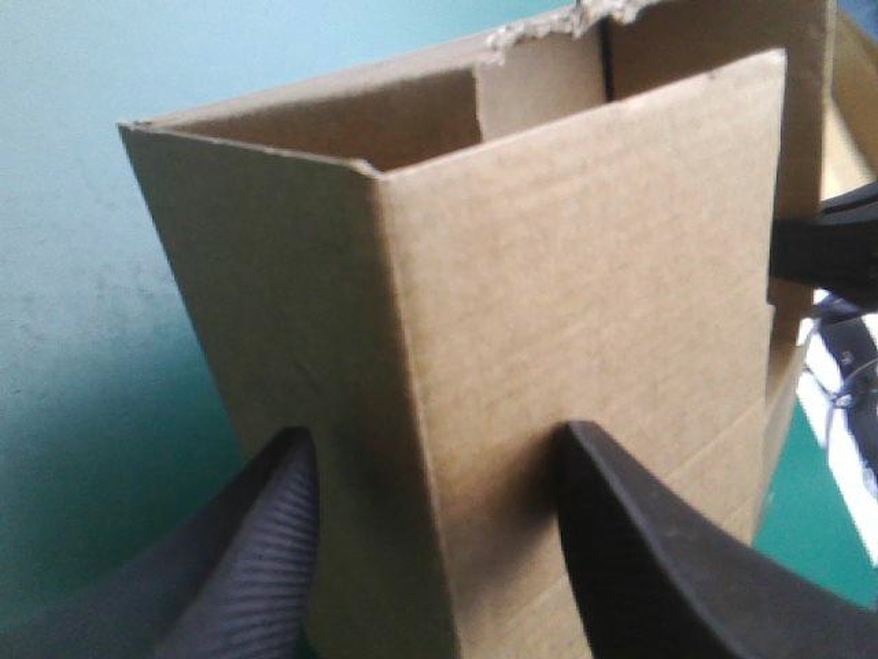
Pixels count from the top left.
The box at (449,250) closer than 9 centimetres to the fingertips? Yes.
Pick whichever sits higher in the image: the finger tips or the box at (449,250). The box at (449,250).
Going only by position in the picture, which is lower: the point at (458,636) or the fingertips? The point at (458,636).
